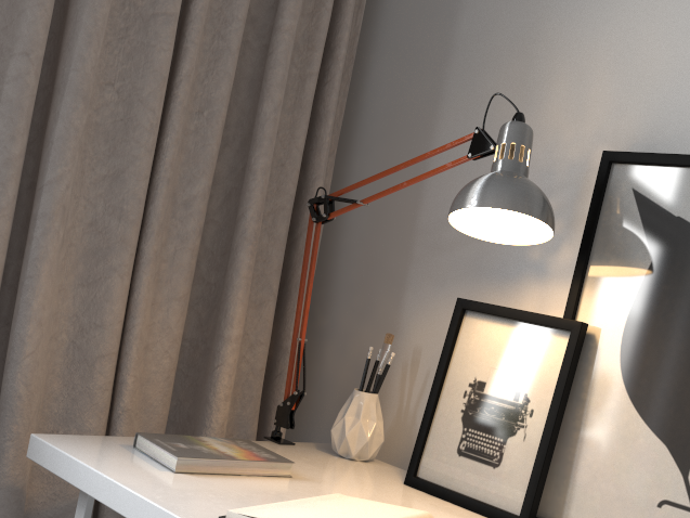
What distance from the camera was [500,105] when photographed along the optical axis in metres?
1.79

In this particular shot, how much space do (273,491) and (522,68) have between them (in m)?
0.89

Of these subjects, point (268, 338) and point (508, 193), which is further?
point (268, 338)

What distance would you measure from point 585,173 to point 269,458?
28.1 inches

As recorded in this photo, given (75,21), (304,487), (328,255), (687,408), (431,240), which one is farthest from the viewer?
(328,255)

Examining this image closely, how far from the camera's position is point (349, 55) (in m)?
2.03

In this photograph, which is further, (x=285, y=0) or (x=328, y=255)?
(x=328, y=255)

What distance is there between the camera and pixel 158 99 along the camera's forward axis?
1720mm

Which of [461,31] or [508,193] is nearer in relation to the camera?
[508,193]

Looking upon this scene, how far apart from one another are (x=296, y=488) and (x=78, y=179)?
65cm

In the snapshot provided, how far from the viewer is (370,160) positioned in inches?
79.8

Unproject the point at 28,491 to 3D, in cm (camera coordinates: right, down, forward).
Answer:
(-54, 40, 166)

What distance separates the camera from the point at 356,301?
78.3 inches

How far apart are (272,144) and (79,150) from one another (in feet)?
1.28

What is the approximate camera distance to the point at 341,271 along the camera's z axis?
2039 millimetres

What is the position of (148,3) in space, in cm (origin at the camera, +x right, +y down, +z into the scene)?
(-34, -45, 171)

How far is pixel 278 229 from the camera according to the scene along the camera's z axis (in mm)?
1945

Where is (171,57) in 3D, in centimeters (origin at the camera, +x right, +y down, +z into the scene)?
(-31, -36, 174)

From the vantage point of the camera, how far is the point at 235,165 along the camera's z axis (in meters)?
1.92

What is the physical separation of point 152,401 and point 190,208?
1.19 feet

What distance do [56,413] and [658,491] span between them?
39.4 inches

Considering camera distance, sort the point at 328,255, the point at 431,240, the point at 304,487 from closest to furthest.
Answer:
1. the point at 304,487
2. the point at 431,240
3. the point at 328,255

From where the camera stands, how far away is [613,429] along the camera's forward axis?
144 cm
